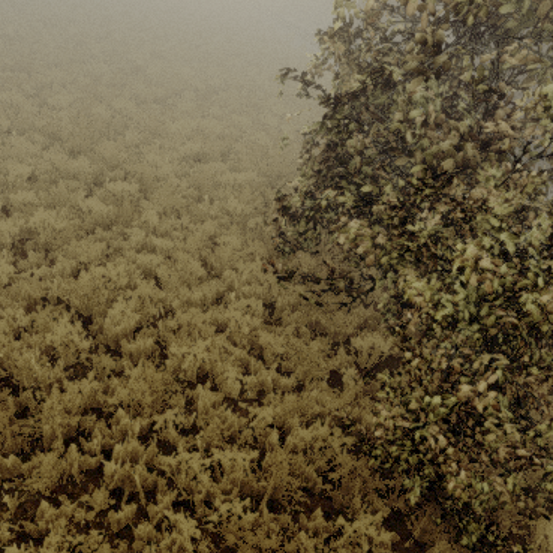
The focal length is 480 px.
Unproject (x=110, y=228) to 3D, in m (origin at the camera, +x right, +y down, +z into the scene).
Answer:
(-3.28, -0.96, 9.44)

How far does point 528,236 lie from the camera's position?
139 inches

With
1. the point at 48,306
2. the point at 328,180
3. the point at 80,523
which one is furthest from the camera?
the point at 328,180

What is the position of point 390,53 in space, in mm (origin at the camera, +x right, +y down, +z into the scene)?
(1619, -3179, 6773)

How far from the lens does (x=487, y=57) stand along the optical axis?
406 cm

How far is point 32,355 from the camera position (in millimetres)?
5666

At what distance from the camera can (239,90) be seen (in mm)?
19925

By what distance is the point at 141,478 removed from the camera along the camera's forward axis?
16.5 ft

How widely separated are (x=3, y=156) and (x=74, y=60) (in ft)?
33.5

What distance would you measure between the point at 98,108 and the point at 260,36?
84.1 feet

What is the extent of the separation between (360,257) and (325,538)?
3.41m

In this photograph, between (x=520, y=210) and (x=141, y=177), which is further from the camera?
(x=141, y=177)

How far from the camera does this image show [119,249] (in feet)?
29.3

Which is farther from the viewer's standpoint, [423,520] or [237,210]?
[237,210]

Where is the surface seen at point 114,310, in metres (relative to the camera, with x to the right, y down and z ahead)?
(-2.32, 0.49, 6.86)

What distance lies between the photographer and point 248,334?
24.7 feet

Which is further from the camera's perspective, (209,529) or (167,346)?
(167,346)

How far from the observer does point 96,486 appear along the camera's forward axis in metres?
5.12

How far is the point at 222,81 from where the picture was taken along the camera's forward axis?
20335 millimetres

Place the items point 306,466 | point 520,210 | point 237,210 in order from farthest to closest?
point 237,210
point 306,466
point 520,210

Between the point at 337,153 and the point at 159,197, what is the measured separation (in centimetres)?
432

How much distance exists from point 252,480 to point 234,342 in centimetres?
242
